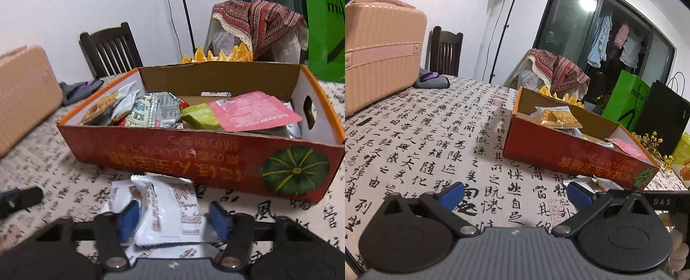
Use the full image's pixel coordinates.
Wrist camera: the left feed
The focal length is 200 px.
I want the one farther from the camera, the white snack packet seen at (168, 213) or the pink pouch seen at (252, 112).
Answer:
the pink pouch
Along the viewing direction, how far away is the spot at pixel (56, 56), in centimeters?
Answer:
67.0 cm or so.
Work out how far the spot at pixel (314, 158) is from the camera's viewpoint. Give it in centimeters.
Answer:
Around 11.6 cm.
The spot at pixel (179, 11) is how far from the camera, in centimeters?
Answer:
I'd estimate 142.4 cm.
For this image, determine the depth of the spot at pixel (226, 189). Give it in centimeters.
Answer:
It's about 18.2 cm away.
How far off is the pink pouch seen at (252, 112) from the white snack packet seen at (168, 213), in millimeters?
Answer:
112 mm or so.
